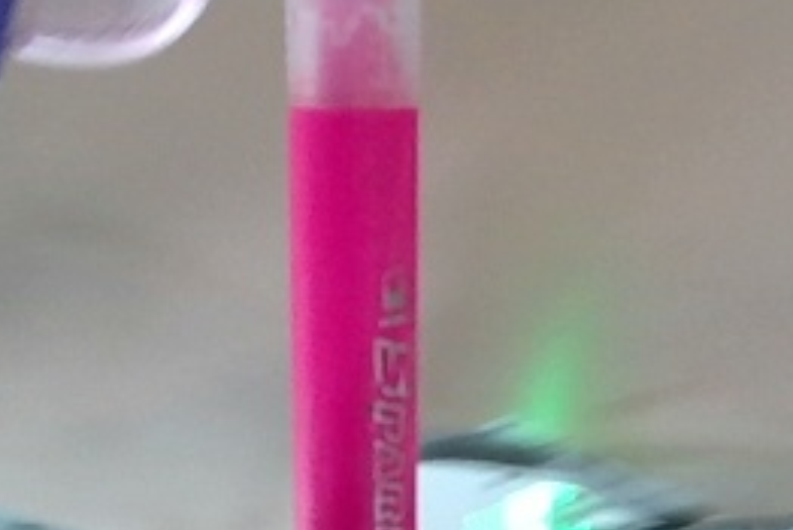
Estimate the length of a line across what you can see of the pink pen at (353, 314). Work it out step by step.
Real size ≈ 1.4 cm
Opposite edges: (292, 314), (419, 314)
Size in pixels = 419 - 292 = 127 px
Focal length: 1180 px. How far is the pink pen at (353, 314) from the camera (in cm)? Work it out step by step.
Depth = focal length · real size / size in pixels = 1180 · 1.4 / 127 = 13.0 cm
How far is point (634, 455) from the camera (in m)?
0.76
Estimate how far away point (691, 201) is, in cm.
46.5
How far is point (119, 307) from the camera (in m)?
0.65
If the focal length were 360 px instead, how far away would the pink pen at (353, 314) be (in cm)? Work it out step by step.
Depth = focal length · real size / size in pixels = 360 · 1.4 / 127 = 4.0 cm
